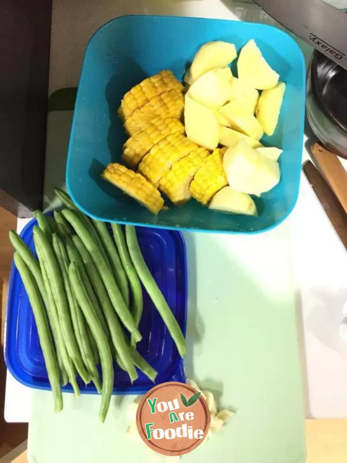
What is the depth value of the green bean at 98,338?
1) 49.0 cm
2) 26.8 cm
1) 49.0 cm
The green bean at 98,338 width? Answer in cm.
0.8 cm
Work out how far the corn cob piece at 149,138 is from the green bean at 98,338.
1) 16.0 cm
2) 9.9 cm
1) 16.0 cm
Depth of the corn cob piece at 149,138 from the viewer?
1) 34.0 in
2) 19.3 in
2) 19.3 in
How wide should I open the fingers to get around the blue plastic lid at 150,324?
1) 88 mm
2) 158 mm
2) 158 mm
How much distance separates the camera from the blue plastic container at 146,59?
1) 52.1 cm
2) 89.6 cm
1) 52.1 cm
